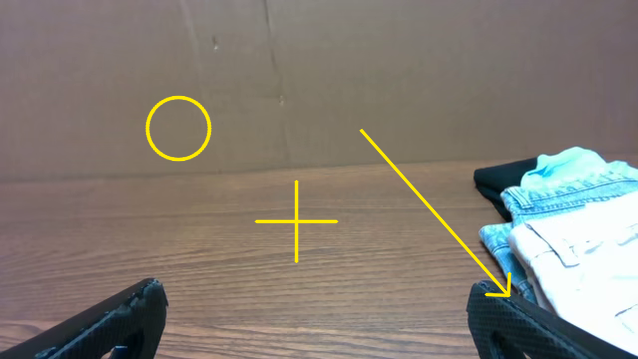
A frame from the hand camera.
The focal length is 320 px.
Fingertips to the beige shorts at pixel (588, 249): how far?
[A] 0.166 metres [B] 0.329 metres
B
